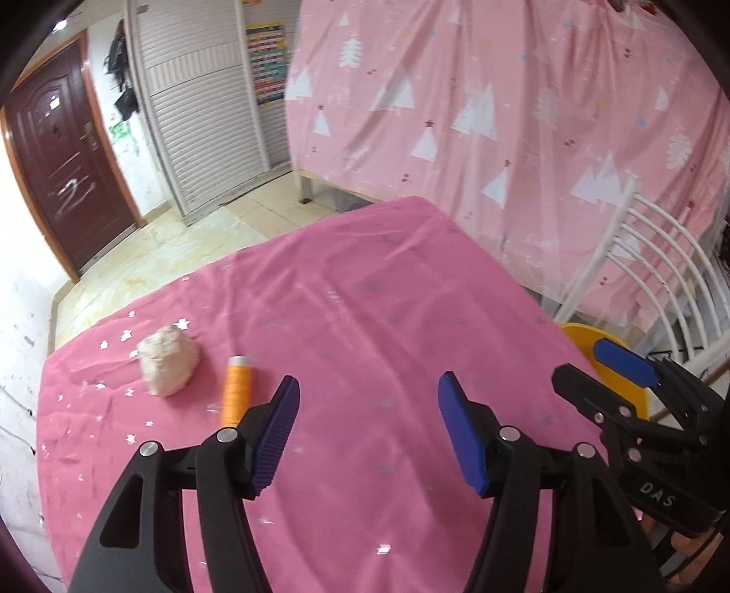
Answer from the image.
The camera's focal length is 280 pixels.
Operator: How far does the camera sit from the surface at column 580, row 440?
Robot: 14.4 centimeters
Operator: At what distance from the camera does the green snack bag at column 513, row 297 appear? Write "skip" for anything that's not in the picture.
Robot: skip
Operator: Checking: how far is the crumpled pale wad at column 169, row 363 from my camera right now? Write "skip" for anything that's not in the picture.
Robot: 15.8 centimeters
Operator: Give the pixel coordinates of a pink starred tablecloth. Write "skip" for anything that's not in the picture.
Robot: column 387, row 296
